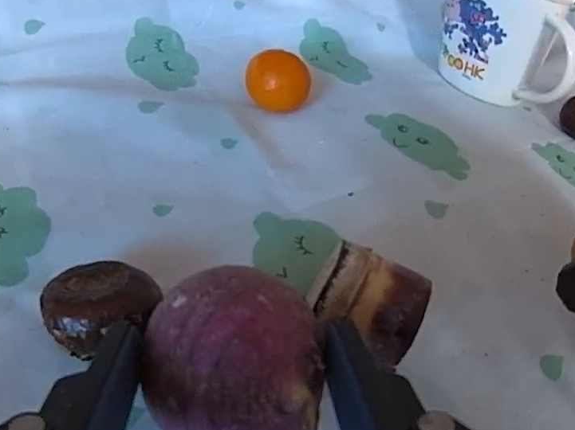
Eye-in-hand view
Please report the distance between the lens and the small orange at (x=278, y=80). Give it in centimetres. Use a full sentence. In camera coordinates, the small orange at (x=278, y=80) has a depth of 25.7 cm.
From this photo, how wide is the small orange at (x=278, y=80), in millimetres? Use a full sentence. The real width of the small orange at (x=278, y=80) is roughly 37 mm.
